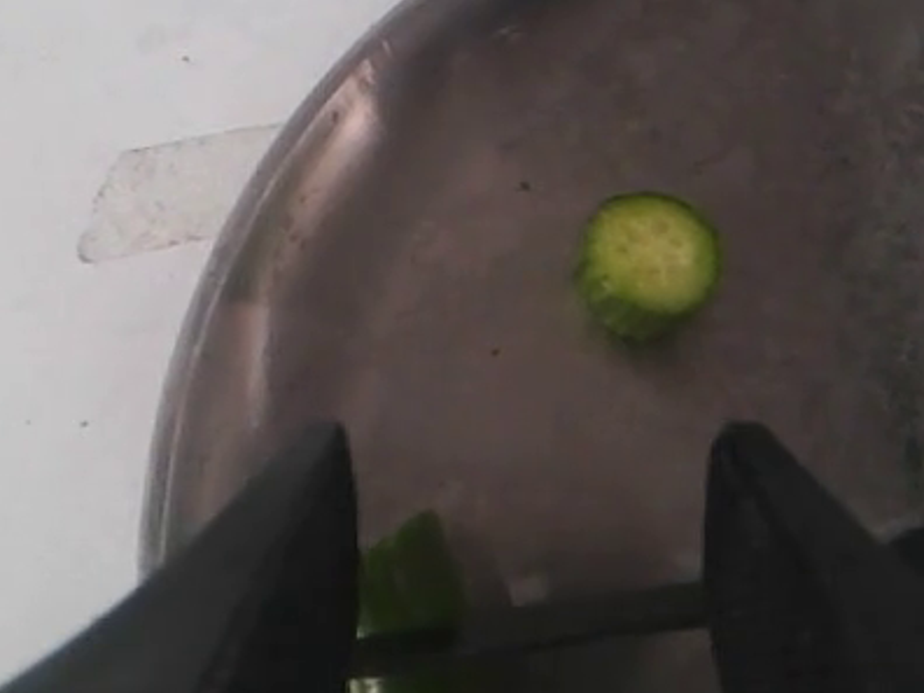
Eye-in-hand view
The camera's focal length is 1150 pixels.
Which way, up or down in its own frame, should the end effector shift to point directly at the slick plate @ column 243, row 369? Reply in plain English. To aim directly at the slick plate @ column 243, row 369, the end effector must shift, in its own frame, down.
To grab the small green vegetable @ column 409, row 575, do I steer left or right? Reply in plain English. To bring the tool in line with the small green vegetable @ column 409, row 575, nudge it left.
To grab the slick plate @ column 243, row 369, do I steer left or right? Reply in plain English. To bring the tool in line with the slick plate @ column 243, row 369, nudge it left.
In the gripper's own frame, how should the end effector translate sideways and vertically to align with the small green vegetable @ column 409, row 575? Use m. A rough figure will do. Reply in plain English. The alignment correction needed for the small green vegetable @ column 409, row 575 in the end effector's frame is 0.02 m to the left and 0.05 m down.
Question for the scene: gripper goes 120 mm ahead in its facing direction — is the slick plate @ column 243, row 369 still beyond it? No.
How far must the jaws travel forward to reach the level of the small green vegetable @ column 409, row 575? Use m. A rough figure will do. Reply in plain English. Along the tool axis, the small green vegetable @ column 409, row 575 sits beyond the tool tip by 0.05 m.
